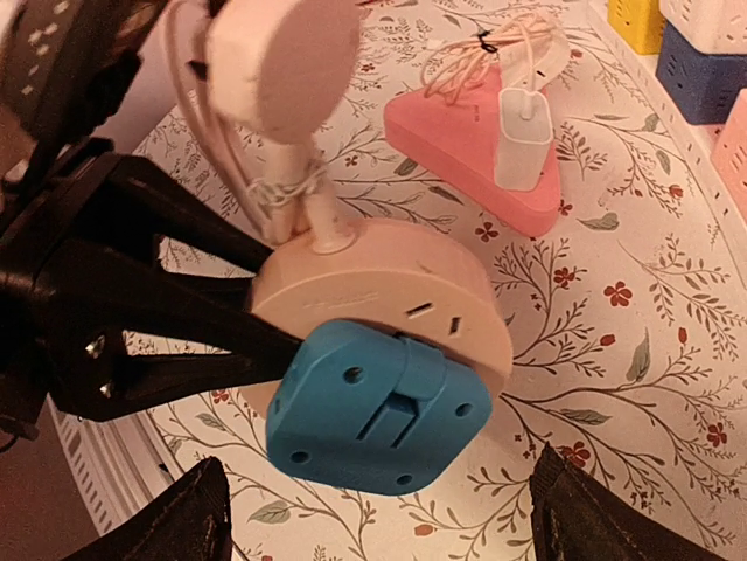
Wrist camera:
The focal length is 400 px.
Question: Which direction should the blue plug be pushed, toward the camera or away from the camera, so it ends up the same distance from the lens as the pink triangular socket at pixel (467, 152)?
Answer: away from the camera

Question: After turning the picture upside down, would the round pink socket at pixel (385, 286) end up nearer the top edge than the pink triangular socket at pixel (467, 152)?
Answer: yes

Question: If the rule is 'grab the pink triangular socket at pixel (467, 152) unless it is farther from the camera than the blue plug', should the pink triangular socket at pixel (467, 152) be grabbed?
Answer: no

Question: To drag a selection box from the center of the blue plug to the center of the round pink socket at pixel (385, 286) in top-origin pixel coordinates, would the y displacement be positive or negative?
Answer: negative

